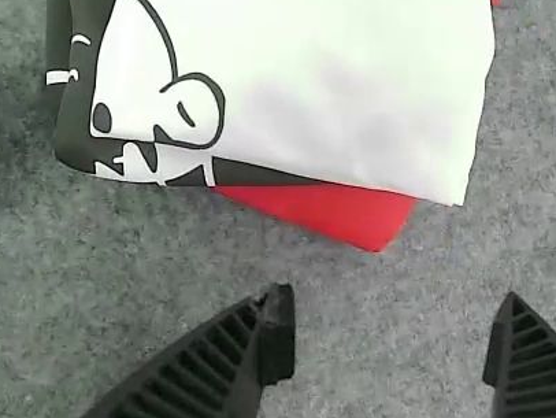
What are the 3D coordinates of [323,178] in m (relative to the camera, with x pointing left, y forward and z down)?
(-0.017, 0.225, -0.011)

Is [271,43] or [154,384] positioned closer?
[154,384]

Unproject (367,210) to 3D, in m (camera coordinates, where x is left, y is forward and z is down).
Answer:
(-0.038, 0.259, 0.001)

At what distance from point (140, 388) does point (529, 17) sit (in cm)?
27.7

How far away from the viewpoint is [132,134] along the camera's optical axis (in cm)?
22.5

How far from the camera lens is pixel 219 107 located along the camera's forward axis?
214 millimetres

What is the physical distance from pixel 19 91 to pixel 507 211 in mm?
229

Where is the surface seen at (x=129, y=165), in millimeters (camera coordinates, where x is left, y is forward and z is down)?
(57, 241, -17)

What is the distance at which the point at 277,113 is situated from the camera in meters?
0.211

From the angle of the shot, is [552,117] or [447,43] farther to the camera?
[552,117]

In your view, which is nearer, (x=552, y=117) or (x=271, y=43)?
(x=271, y=43)

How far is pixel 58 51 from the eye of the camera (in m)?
0.248

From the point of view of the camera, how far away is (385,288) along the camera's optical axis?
0.292 meters

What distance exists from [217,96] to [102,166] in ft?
0.190

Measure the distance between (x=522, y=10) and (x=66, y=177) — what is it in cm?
22.8

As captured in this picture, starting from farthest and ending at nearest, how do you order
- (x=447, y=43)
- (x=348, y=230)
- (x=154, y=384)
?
(x=348, y=230), (x=447, y=43), (x=154, y=384)

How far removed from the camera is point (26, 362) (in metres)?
0.271

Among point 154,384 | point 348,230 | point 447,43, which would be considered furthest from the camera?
point 348,230

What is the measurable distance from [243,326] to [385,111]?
112 millimetres

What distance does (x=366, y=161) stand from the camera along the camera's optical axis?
0.697 feet

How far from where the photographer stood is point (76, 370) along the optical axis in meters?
0.274

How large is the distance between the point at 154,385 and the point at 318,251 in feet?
0.626

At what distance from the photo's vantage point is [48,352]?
0.893 feet
